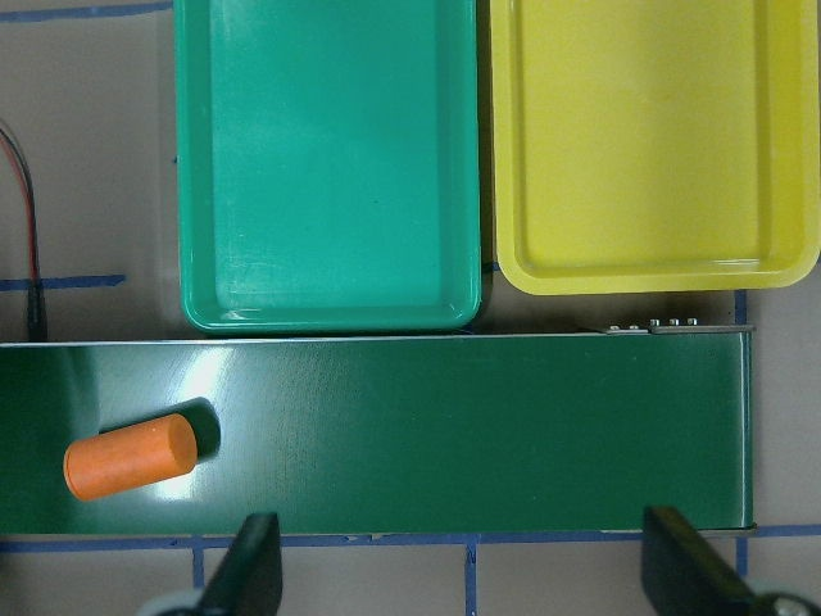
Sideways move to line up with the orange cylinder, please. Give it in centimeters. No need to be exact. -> left by 21 cm
